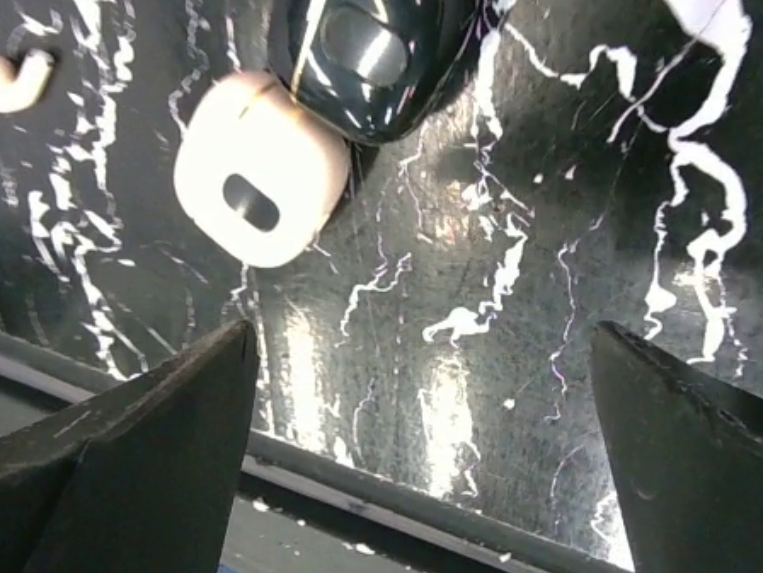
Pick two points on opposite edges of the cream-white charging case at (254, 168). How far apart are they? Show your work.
True size ≈ 4.4 cm
Edges: (194, 114), (319, 227)
Size in pixels = √((319 − 194)² + (227 − 114)²) = 169 px
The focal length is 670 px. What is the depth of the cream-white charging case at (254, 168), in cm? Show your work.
Distance from the camera = focal length × true size ÷ size in pixels = 670 × 4.4 ÷ 169 = 17.4 cm
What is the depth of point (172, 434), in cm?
10.5
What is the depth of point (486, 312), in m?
0.19
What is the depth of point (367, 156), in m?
0.19
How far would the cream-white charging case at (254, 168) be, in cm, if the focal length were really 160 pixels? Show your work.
Distance from the camera = focal length × true size ÷ size in pixels = 160 × 4.4 ÷ 169 = 4.2 cm
